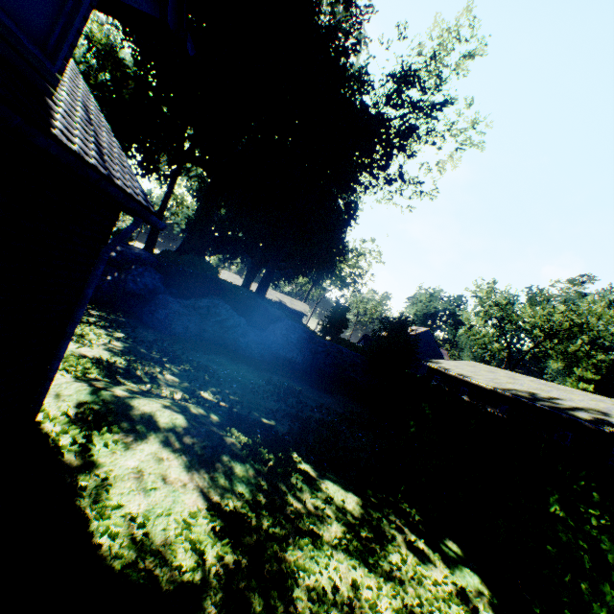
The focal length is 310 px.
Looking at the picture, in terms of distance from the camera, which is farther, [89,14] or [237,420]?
[237,420]

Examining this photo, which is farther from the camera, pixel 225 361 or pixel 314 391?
pixel 314 391

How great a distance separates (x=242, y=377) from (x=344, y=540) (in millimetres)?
7578

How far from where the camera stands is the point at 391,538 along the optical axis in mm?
5066

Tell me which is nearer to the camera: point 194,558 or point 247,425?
point 194,558

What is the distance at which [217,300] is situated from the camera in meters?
15.5

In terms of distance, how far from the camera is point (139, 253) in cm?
1688

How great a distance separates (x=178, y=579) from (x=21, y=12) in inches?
229

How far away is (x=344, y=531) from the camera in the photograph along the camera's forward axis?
4.67 metres

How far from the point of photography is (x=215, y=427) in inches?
232

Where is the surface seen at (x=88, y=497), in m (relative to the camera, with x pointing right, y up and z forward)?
(-2.41, -2.10, 3.39)

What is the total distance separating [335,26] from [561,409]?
29470 millimetres

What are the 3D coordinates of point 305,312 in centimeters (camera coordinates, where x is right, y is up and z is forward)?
(-26, -96, 5581)

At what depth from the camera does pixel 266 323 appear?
18281 mm

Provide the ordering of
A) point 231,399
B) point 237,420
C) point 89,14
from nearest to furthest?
point 89,14, point 237,420, point 231,399

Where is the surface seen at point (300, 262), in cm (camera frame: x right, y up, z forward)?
(-101, 724, 4984)

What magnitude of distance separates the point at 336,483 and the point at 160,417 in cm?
357

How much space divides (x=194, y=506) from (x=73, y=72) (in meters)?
6.42

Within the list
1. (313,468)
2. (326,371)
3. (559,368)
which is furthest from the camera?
(559,368)

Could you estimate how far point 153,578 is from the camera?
2.88m

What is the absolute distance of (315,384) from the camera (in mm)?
15656

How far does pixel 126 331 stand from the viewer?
37.0ft

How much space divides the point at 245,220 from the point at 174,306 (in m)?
30.2
